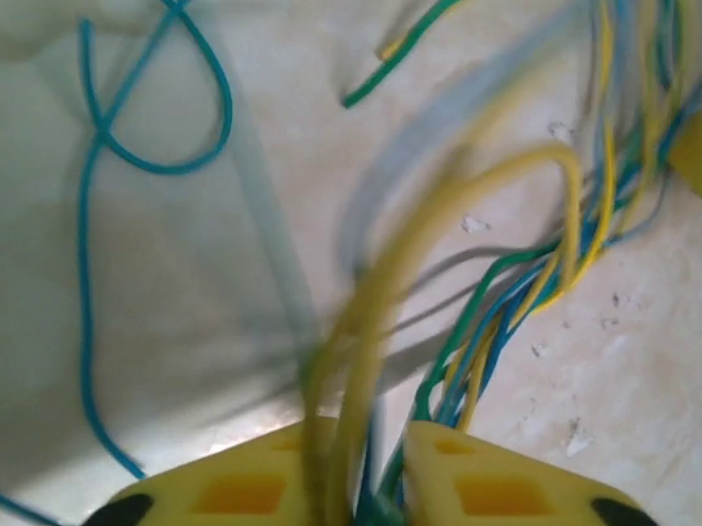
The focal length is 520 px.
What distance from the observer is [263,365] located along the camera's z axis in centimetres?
13.5

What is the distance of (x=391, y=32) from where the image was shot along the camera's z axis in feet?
0.48

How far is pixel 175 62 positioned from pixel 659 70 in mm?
191

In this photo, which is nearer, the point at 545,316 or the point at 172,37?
the point at 172,37

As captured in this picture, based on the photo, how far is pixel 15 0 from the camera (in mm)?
106

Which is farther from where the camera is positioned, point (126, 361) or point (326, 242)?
point (326, 242)

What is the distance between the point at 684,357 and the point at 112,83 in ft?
0.80

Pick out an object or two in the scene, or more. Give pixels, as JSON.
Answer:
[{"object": "cables", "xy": [524, 297]}]

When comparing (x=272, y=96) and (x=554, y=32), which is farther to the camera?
(x=554, y=32)

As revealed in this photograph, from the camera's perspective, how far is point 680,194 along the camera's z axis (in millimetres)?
216

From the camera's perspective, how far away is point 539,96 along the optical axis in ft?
0.57

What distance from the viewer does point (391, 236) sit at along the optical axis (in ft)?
0.49

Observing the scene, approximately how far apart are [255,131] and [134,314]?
0.173 ft

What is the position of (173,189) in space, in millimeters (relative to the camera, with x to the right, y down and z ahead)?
(-42, -17, 122)

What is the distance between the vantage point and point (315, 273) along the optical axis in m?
0.14

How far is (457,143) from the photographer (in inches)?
6.28

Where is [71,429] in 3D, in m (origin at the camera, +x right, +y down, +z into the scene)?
(-0.061, 0.037, 0.115)

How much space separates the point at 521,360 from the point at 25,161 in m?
0.15
